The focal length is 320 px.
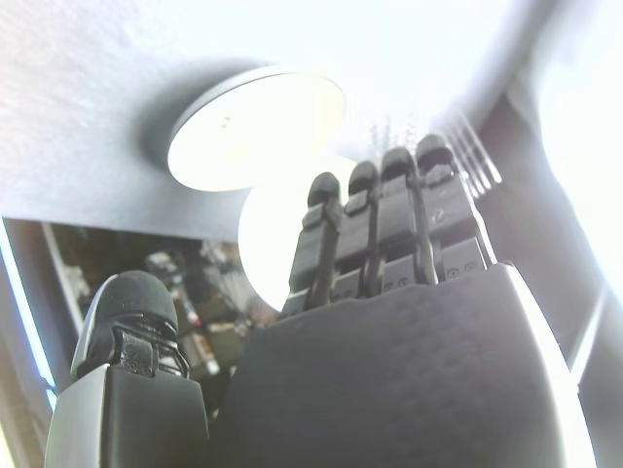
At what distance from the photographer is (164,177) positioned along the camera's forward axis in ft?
1.160

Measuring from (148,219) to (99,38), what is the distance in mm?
277

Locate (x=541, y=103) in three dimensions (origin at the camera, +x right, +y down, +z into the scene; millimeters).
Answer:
(332, -231, 507)

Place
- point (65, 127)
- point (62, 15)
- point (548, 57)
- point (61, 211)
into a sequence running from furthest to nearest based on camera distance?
point (548, 57) → point (61, 211) → point (65, 127) → point (62, 15)

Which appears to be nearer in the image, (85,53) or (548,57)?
(85,53)

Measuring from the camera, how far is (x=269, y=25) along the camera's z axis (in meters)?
0.237

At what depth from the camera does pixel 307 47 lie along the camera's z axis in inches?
10.81

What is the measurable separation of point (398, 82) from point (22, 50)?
0.351m

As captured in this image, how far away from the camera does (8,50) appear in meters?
0.166

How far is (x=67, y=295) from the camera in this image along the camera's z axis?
56.5 cm

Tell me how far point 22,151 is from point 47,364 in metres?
0.406

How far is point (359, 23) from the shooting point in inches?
10.93

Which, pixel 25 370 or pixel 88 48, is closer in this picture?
pixel 88 48

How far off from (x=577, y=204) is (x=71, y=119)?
2.281ft

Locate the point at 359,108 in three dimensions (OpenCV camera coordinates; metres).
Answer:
(0.033, -0.177, 0.406)

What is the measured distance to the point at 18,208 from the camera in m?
0.286

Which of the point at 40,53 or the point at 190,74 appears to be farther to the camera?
the point at 190,74

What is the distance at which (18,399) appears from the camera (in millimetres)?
423

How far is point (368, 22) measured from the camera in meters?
0.281

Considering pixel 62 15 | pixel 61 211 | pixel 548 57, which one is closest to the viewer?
pixel 62 15

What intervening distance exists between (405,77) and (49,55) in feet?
1.131

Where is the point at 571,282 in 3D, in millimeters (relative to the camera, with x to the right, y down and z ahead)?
(467, 66, 624)

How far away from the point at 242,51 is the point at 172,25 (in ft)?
0.185
